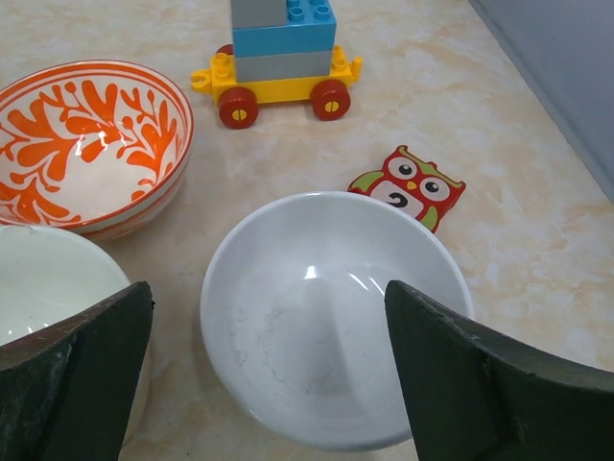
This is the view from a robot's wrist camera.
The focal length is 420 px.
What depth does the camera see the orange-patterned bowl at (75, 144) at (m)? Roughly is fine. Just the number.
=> 0.24
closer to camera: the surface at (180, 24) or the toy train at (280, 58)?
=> toy train at (280, 58)
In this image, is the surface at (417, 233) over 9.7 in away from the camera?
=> No.
